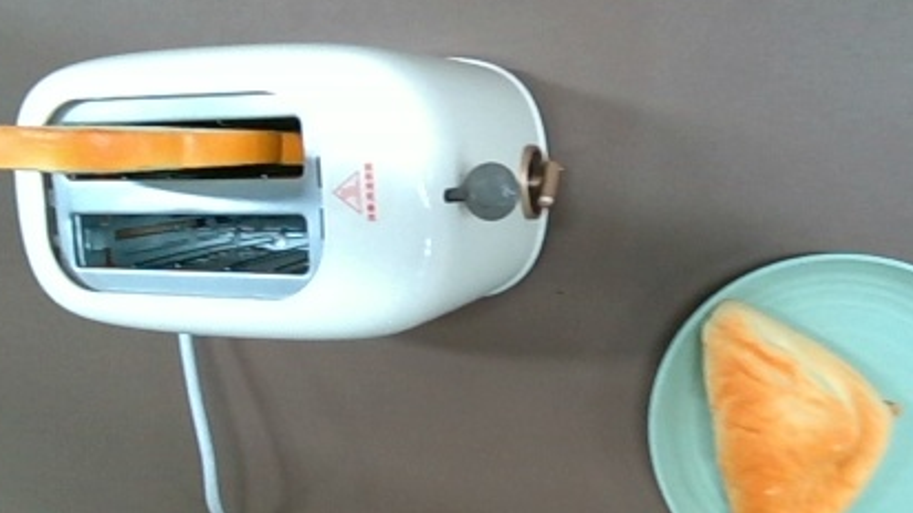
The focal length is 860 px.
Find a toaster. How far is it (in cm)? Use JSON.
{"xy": [412, 200], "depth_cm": 34.7}
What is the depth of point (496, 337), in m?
0.517
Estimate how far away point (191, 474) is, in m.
0.602
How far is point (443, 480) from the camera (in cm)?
54.2
